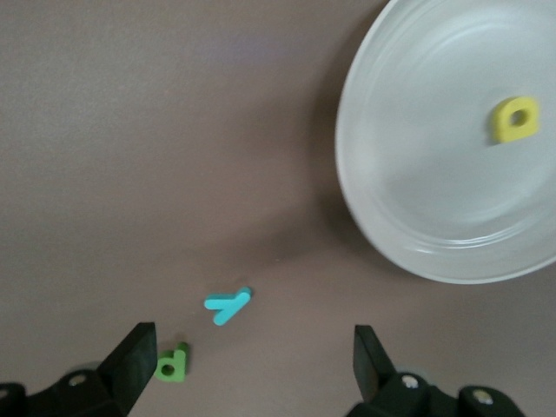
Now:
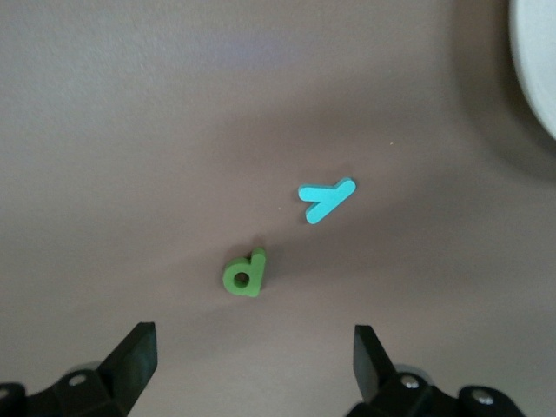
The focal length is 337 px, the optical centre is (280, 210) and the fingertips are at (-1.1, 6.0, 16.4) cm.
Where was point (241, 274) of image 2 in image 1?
[168, 366]
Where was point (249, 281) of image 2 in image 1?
[174, 371]
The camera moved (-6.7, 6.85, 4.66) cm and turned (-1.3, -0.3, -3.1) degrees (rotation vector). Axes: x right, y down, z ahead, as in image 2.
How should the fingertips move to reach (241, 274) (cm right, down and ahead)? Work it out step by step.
Same point in image 1: (168, 366)
Lens distortion: small
Corrected for the turn = (168, 366) rotated by (1.3, 0.3, 3.1) degrees = (163, 350)
Shift in x = 163 - 241 = -78 px
Pixels from centre = 163 - 280 = -117 px
Depth = (focal length * move right - pixels from centre * move ahead) / shift = (337 * (-6.7) - (-117) * 4.66) / (-78) = (-2257.9 - (-545.22)) / (-78) = -1712.68 / (-78) = 22.0 cm
Right of the camera = (x - centre x) * depth / focal length = (241 - 280) * 22.0 / 337 = -2.5 cm
Down from the camera = (y - centre y) * depth / focal length = (274 - 210) * 22.0 / 337 = 4.2 cm
From the fingertips = (right, down, depth) - fingertips = (-2.5, 4.2, 22.0) - (-1.1, 6.0, 16.4) = (-1.4, -1.8, 5.6) cm
If I closed now, would that point be between the fingertips? no
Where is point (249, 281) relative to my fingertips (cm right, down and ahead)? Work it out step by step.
Same point in image 1: (174, 371)
Lens distortion: small
Corrected for the turn = (174, 371) rotated by (1.3, 0.3, 3.1) degrees = (169, 356)
Shift in x = 169 - 249 = -80 px
Pixels from centre = 169 - 280 = -111 px
Depth = (focal length * move right - pixels from centre * move ahead) / shift = (337 * (-6.7) - (-111) * 4.66) / (-80) = (-2257.9 - (-517.26)) / (-80) = -1740.64 / (-80) = 21.8 cm
Right of the camera = (x - centre x) * depth / focal length = (249 - 280) * 21.8 / 337 = -2.0 cm
Down from the camera = (y - centre y) * depth / focal length = (281 - 210) * 21.8 / 337 = 4.6 cm
From the fingertips = (right, down, depth) - fingertips = (-2.0, 4.6, 21.8) - (-1.1, 6.0, 16.4) = (-0.9, -1.4, 5.4) cm
If I closed now, would that point be between the fingertips? no
